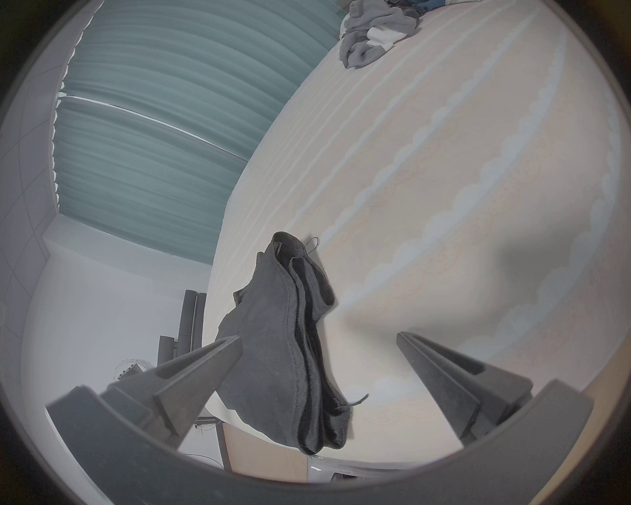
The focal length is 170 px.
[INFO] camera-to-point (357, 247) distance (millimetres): 149
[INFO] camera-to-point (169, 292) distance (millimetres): 1771
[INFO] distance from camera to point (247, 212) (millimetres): 528
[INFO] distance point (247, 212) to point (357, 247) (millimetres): 476
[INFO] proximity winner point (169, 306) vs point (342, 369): point (342, 369)
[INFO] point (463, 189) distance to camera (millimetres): 88
